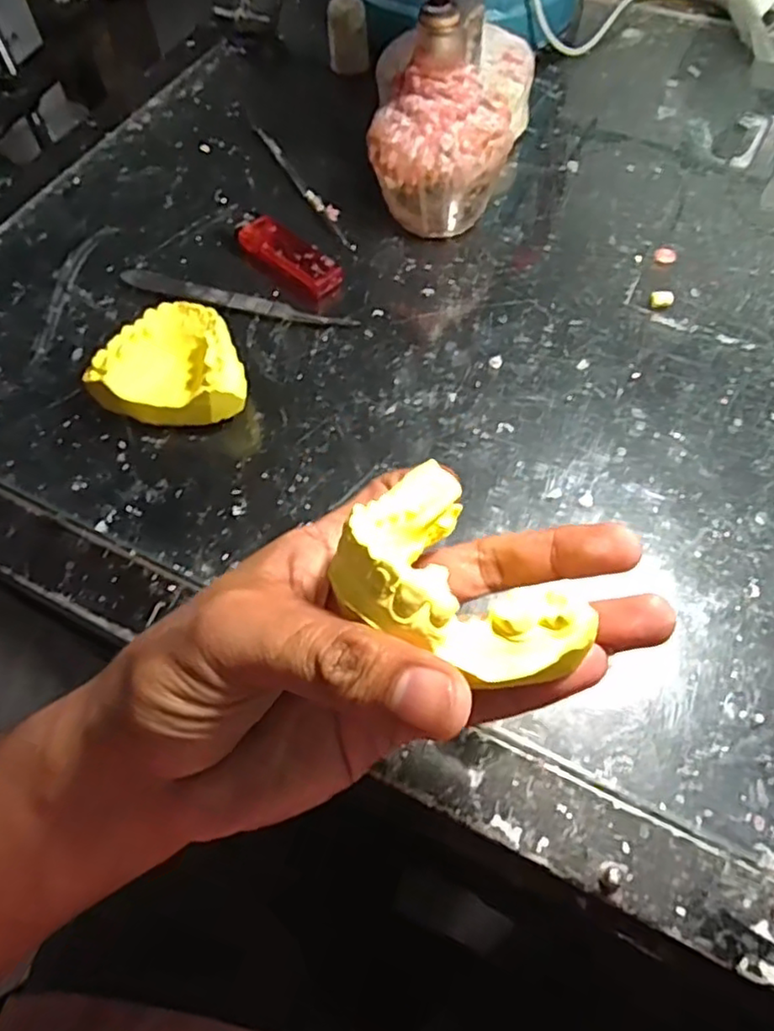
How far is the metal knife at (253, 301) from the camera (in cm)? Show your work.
Opposite edges: (120, 275), (350, 327)
Physical size across the line of sight ≈ 13.1 cm
Size in pixels = √((350 − 120)² + (327 − 275)²) = 236 px
Focal length ≈ 640 px
Distance = focal length × physical size ÷ size in pixels = 640 × 13.1 ÷ 236 = 35.5 cm
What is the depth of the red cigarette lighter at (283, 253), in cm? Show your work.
Opposite edges: (241, 225), (337, 290)
Physical size across the line of sight ≈ 6.6 cm
Size in pixels = √((337 − 241)² + (290 − 225)²) = 116 px
Distance = focal length × physical size ÷ size in pixels = 640 × 6.6 ÷ 116 = 36.4 cm
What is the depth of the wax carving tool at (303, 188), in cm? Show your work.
Opposite edges: (251, 125), (356, 247)
Physical size across the line of sight ≈ 10.2 cm
Size in pixels = √((356 − 251)² + (247 − 125)²) = 161 px
Distance = focal length × physical size ÷ size in pixels = 640 × 10.2 ÷ 161 = 40.5 cm
